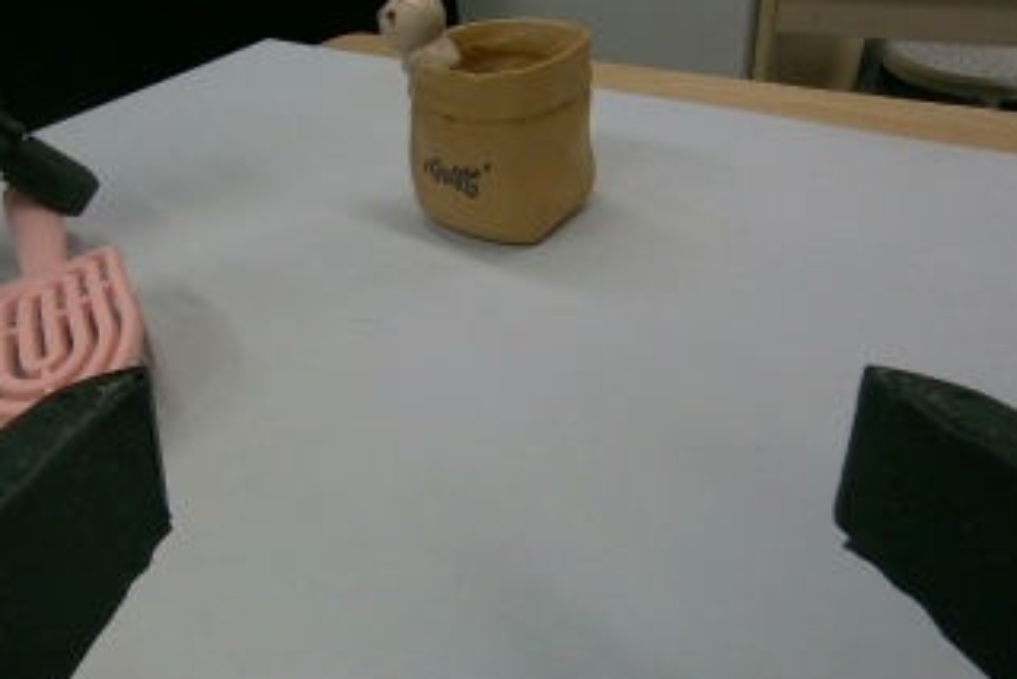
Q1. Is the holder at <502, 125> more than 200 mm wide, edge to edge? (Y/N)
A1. N

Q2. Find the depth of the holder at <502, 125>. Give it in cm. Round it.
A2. 27 cm, roughly.

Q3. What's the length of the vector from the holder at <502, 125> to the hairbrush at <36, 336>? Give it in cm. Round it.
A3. Just about 20 cm.

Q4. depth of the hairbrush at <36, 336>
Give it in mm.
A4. About 261 mm.

